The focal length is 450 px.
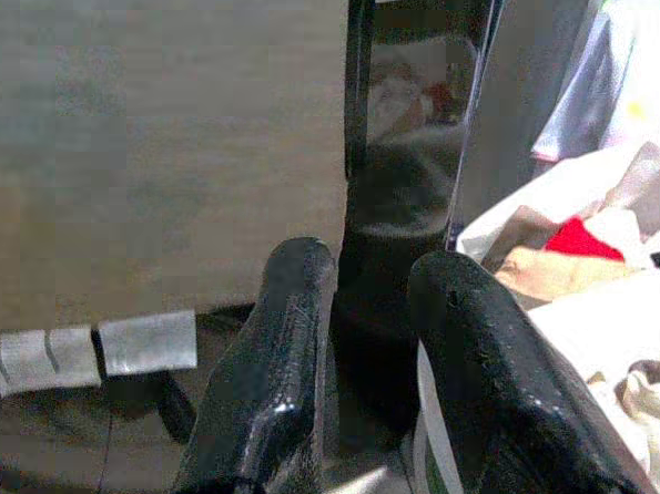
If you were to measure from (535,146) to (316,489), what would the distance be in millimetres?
649

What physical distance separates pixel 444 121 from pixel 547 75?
343mm

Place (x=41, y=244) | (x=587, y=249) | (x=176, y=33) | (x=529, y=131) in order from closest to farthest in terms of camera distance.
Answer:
1. (x=176, y=33)
2. (x=41, y=244)
3. (x=587, y=249)
4. (x=529, y=131)

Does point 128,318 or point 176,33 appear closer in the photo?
point 176,33

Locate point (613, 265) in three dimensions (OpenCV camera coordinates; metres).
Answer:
(0.214, 0.014, 0.329)

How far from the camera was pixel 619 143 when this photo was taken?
52.8 cm

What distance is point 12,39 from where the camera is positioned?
217 millimetres

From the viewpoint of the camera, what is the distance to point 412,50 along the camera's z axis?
0.293 metres

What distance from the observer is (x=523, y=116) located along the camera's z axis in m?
0.649

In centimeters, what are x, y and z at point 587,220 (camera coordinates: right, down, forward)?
(23.0, -2.4, 39.2)

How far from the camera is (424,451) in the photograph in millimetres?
440

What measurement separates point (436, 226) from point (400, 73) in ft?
0.578

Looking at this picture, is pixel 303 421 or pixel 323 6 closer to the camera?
pixel 303 421

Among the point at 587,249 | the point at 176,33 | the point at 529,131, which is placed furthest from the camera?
the point at 529,131

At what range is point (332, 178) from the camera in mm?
324

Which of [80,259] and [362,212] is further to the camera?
[362,212]

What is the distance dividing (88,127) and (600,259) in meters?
0.361

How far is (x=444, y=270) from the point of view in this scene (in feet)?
0.288

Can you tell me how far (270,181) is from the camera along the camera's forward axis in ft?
1.009

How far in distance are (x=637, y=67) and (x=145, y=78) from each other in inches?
20.97

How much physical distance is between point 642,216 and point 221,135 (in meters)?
0.398

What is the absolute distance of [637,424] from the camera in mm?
232

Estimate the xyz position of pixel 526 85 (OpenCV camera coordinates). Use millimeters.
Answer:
(284, -234, 630)
